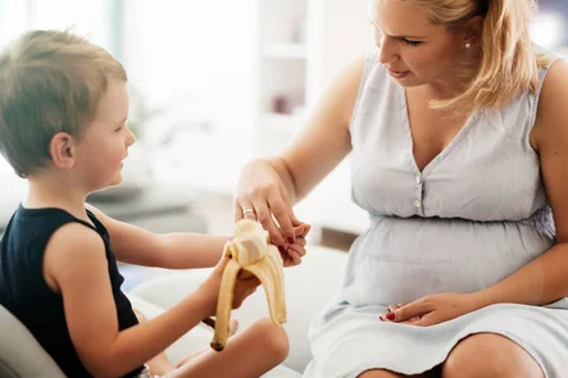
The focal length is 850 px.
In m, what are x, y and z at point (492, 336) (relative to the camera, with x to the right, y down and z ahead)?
(0.31, 0.22, 1.24)

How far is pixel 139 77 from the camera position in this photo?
556cm

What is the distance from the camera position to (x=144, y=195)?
3.02 m

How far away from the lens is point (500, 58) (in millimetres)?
1405

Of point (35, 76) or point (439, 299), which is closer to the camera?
point (35, 76)

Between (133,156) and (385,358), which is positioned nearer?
(385,358)

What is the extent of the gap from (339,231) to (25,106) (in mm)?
3228

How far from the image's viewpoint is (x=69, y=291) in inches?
40.4

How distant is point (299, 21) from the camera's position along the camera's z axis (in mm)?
4555

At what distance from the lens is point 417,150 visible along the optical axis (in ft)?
4.98

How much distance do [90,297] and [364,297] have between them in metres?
0.61

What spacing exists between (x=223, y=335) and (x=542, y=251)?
2.13ft

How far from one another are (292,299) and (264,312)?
0.29 ft

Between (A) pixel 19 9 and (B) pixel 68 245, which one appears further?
(A) pixel 19 9

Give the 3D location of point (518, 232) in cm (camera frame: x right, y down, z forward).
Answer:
(41, 8, 146)

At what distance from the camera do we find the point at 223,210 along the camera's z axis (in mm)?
5043

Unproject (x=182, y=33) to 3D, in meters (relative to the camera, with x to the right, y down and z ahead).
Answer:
(-0.65, -0.99, 5.43)

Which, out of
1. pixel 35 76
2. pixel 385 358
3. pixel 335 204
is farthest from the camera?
pixel 335 204

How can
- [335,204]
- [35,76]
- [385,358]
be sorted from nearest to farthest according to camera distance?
[35,76] < [385,358] < [335,204]

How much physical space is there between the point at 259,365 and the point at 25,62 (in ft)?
1.77

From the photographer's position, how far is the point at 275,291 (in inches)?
43.6

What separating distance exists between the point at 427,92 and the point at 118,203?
165 centimetres

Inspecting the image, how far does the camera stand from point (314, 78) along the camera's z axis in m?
4.19
